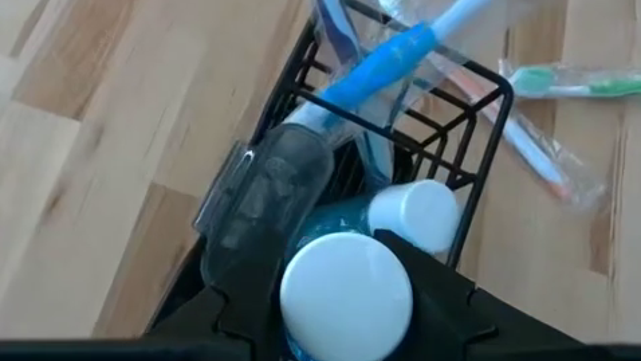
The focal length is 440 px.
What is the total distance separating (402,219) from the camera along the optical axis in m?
0.132

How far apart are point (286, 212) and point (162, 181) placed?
0.112m

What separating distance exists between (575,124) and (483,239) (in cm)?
10.5

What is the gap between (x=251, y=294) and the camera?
0.071 metres

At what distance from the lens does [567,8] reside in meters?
0.312

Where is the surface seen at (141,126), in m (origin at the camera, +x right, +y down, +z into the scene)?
(-0.094, -0.028, 0.221)

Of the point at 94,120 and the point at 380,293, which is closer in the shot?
the point at 380,293

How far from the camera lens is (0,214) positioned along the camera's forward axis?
0.195 metres

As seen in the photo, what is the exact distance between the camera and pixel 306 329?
0.070 meters

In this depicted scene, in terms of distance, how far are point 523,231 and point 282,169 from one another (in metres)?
0.184

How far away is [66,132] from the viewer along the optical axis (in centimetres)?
21.1

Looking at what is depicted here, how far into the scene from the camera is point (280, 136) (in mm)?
136

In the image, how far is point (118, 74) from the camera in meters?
0.225

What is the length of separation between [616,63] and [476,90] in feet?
0.377

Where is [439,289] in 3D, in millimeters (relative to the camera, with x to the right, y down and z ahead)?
(20, 18, 75)

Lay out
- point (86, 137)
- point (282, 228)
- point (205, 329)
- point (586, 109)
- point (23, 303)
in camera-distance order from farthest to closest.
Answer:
point (586, 109) > point (86, 137) > point (23, 303) > point (282, 228) > point (205, 329)

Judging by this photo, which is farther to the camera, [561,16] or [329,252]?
[561,16]

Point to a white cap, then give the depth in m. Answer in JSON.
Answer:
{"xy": [345, 298], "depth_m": 0.072}
